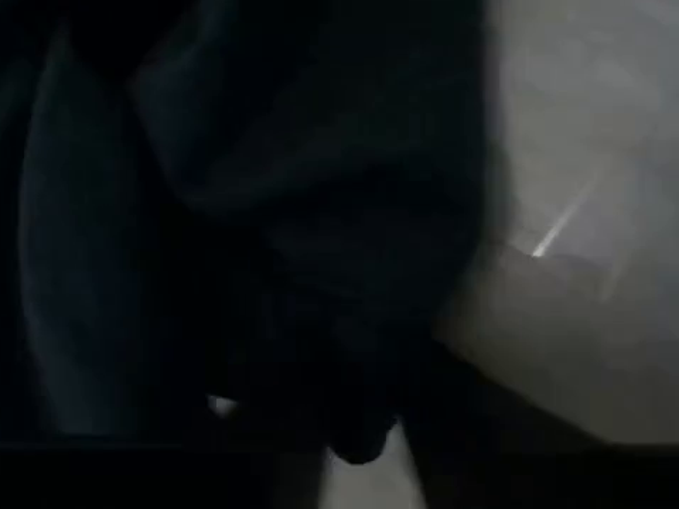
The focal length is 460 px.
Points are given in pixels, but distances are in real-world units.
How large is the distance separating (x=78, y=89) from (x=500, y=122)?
0.108m

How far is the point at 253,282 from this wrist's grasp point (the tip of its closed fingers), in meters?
0.030

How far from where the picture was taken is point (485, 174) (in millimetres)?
93

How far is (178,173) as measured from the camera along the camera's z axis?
0.112 m

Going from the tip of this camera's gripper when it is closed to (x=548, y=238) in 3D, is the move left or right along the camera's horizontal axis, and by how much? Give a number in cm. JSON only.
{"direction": "right", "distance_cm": 3.3}

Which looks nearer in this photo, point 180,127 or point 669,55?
point 669,55

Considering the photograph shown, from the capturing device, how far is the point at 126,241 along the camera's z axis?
0.378ft

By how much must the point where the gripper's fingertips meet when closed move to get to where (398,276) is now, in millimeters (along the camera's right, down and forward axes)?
(7, -14, -9)

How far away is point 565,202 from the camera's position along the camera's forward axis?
0.085 meters

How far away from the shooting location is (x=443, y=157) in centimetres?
9.5

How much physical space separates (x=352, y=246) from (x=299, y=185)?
0.73 inches

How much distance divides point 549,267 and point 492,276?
0.43 inches

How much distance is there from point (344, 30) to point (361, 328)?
0.216 feet

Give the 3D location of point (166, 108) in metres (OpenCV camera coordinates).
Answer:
(-0.042, -0.036, 0.109)

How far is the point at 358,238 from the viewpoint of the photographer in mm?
102

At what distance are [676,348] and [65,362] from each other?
13.2 cm

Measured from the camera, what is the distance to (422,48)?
95 mm

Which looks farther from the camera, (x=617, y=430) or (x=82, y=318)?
(x=82, y=318)

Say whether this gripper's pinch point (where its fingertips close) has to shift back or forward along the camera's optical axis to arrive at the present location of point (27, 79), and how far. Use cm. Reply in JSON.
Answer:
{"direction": "forward", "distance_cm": 2.8}

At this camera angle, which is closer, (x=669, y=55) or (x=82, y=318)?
(x=669, y=55)

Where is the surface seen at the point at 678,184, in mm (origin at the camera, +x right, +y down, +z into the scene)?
(53, -11, 74)

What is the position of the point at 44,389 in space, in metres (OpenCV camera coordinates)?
(-0.079, 0.036, 0.118)

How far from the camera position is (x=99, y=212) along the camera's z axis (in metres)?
0.116

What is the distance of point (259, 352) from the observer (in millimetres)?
114

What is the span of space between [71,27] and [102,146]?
3.7 cm
